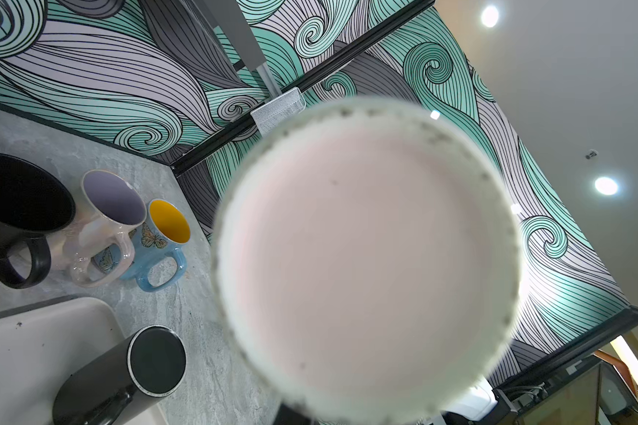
If you kept only the pixel columns with index above width / 2, would the part of the beige tray at (42, 343) still be visible?
no
If depth keying removed only the more distant of the blue butterfly mug at (160, 237) and the black mug at (135, 373), would the black mug at (135, 373) stay in the picture?
yes
Would nudging the black mug at (135, 373) a little to the left in the camera's view make the gap between the black mug at (135, 373) and the gripper smaller or larger?
larger
If you push the black mug at (135, 373) sideways from its left side, as seen from the camera, does it move away from the gripper or toward the gripper?
toward the gripper
Would it be incorrect to say the blue butterfly mug at (160, 237) sits farther from the lens than the black mug at (135, 373)?
no
If the gripper's lateral error is its position minus the blue butterfly mug at (160, 237)'s, with rightward positive in the camera view, is that error positive or negative?
positive
